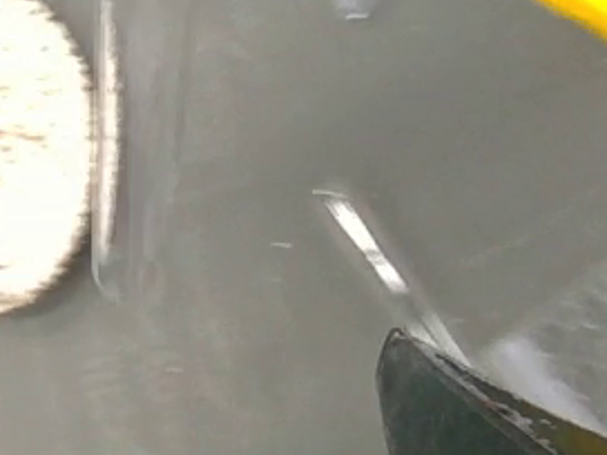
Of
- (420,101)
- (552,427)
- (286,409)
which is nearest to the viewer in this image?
(552,427)

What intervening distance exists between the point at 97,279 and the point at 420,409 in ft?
0.94

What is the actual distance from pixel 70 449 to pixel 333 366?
0.12 m

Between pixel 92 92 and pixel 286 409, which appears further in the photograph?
pixel 92 92

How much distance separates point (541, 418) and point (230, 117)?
12.41 inches

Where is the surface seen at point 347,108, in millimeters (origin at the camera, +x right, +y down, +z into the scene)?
(18, -54, 411)

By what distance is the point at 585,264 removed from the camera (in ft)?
1.29

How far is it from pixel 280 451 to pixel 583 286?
0.474ft

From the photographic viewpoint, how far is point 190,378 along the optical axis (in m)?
0.39

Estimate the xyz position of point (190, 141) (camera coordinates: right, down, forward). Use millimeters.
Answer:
(-53, -40, 410)

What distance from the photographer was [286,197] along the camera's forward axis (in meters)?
0.40

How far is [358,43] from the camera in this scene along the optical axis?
1.370 ft

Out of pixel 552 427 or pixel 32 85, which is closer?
pixel 552 427

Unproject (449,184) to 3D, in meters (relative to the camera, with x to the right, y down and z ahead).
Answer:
(0.062, -0.019, 0.402)

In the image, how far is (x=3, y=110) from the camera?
0.41m

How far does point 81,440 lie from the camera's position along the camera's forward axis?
383mm

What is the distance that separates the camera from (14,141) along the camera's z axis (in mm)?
409

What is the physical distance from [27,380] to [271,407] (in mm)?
113

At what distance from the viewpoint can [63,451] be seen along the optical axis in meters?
0.38

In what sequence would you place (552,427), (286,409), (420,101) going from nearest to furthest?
(552,427), (286,409), (420,101)

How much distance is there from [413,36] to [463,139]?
0.05 meters

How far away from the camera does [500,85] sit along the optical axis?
1.346 ft

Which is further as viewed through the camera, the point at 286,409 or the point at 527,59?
the point at 527,59
